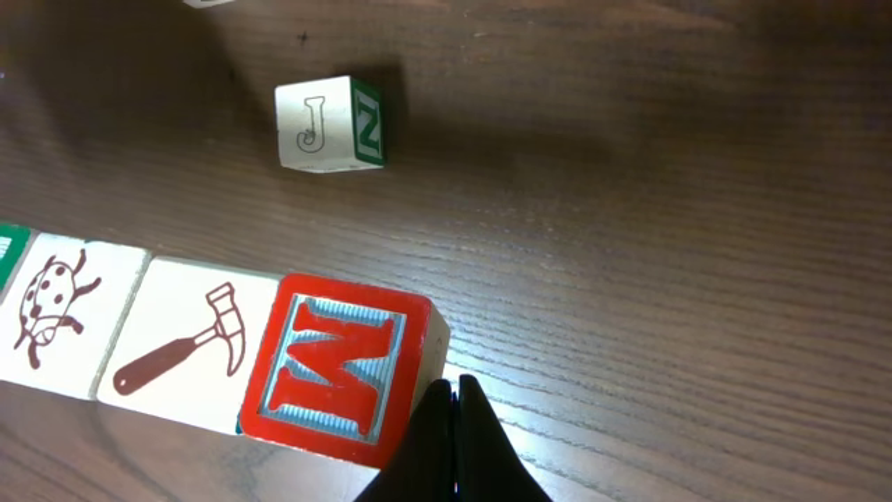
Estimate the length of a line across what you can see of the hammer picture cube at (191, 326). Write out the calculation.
Actual size ≈ 3.1 cm
Endpoints: (165, 417), (209, 264)
Size in the image = √((209 − 165)² + (417 − 264)²) = 159 px
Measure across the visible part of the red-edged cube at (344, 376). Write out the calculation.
Actual size ≈ 3.0 cm
Endpoints: (326, 453), (367, 285)
Size in the image = √((367 − 326)² + (453 − 285)²) = 173 px
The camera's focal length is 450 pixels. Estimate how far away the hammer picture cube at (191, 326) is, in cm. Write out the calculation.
Depth = focal length × actual size ÷ size in the image = 450 × 3.1 ÷ 159 = 8.8 cm
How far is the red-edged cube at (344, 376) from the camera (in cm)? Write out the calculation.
Depth = focal length × actual size ÷ size in the image = 450 × 3.0 ÷ 173 = 7.8 cm
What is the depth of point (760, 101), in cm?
15.1
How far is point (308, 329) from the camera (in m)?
0.08
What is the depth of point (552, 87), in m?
0.17
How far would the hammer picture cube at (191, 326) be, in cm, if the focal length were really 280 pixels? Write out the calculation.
Depth = focal length × actual size ÷ size in the image = 280 × 3.1 ÷ 159 = 5.5 cm
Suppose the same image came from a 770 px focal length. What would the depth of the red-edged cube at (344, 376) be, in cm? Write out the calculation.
Depth = focal length × actual size ÷ size in the image = 770 × 3.0 ÷ 173 = 13.4 cm
